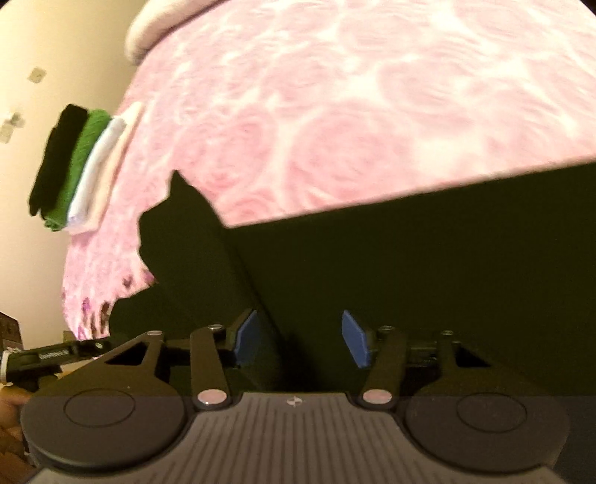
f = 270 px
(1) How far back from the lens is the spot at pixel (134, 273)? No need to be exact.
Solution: Approx. 35 cm
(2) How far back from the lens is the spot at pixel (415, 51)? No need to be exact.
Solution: Approx. 19 cm
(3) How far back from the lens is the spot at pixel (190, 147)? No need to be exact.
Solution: Approx. 34 cm
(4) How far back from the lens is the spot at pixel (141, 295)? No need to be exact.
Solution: Approx. 29 cm
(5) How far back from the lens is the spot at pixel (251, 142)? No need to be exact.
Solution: Approx. 27 cm
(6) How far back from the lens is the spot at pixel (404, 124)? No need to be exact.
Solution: Approx. 19 cm
